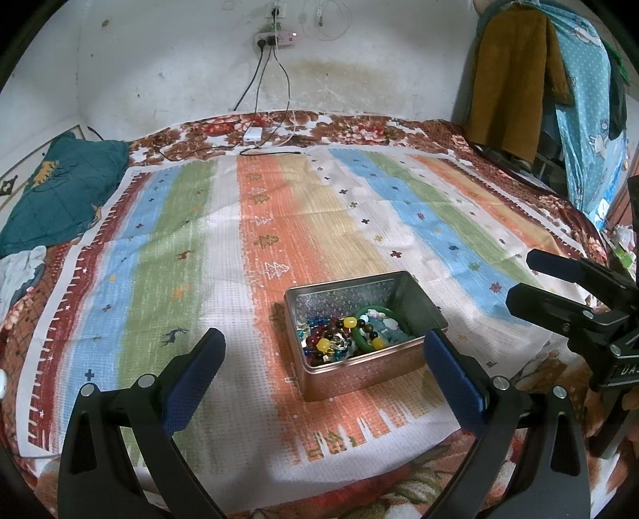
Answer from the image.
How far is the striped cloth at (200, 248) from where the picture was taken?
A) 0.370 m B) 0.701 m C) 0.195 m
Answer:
A) 0.370 m
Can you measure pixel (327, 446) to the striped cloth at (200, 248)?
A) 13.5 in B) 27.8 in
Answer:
A) 13.5 in
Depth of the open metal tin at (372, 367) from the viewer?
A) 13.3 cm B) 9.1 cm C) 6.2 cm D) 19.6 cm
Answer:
D) 19.6 cm
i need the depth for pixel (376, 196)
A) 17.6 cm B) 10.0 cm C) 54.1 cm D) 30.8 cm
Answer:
C) 54.1 cm
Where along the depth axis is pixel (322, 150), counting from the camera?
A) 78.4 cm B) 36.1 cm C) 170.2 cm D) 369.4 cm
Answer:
A) 78.4 cm
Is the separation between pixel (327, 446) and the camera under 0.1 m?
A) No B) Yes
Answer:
A) No
